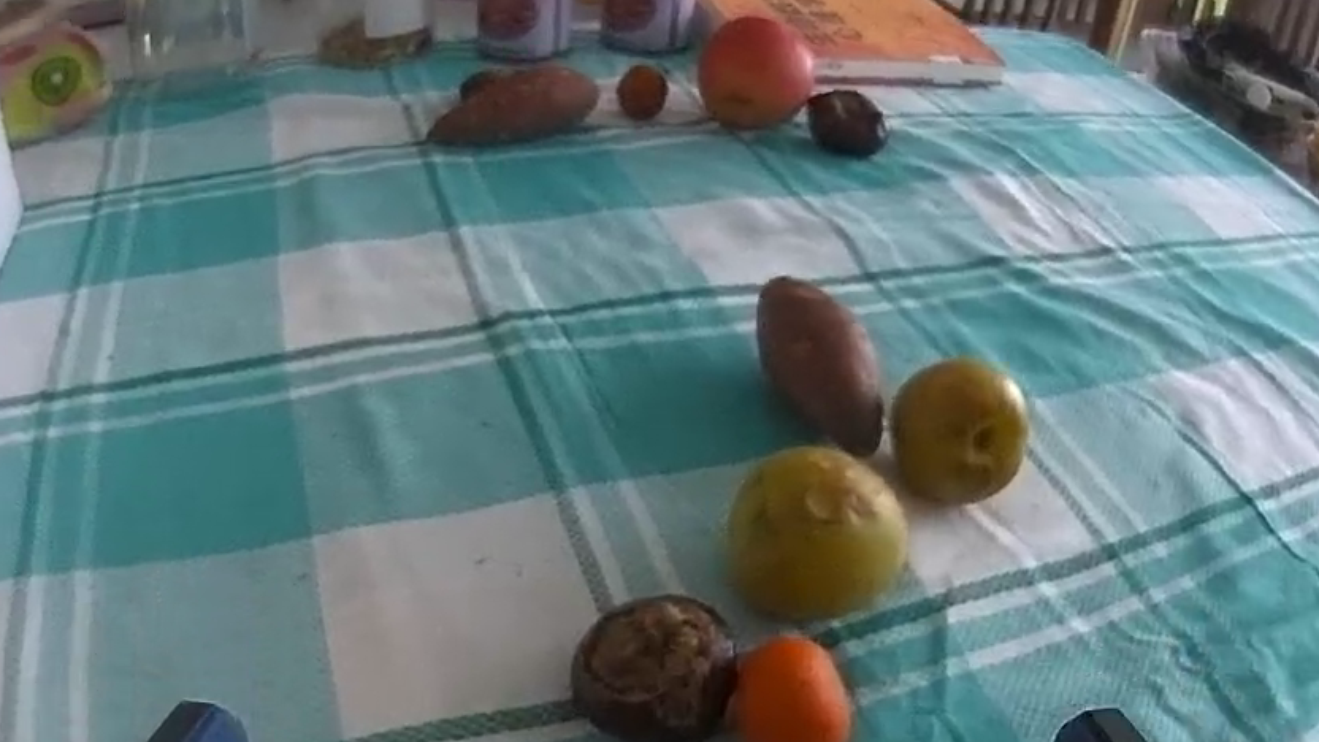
[INFO] the red apple at pixel (755,68) - width (m): 0.065
[INFO] camera-to-red apple at pixel (755,68) distance (m): 0.509
[INFO] the sweet potato at pixel (817,354) width estimate (m): 0.038
[INFO] measured depth of the sweet potato at pixel (817,354) (m): 0.336
